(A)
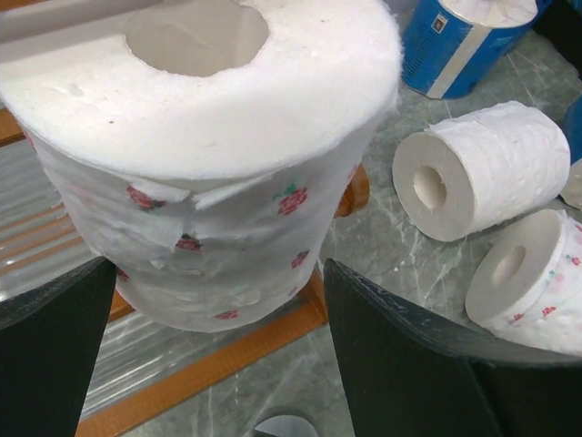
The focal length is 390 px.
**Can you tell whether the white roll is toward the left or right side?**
Right

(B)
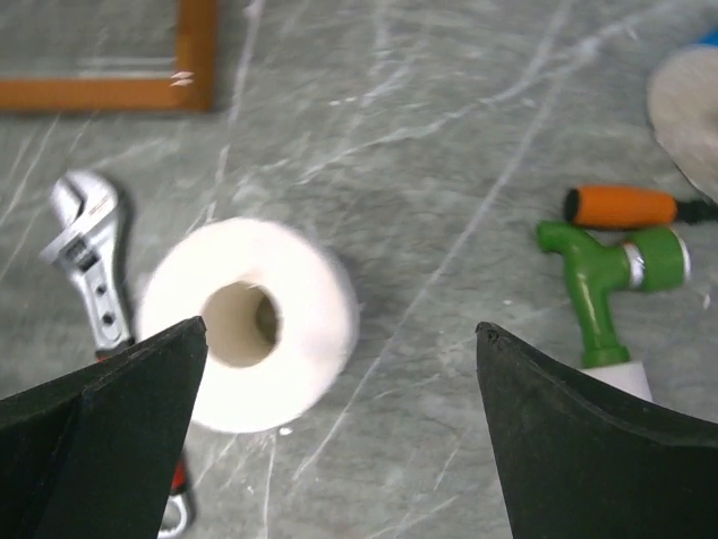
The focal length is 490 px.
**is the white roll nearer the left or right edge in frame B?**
Left

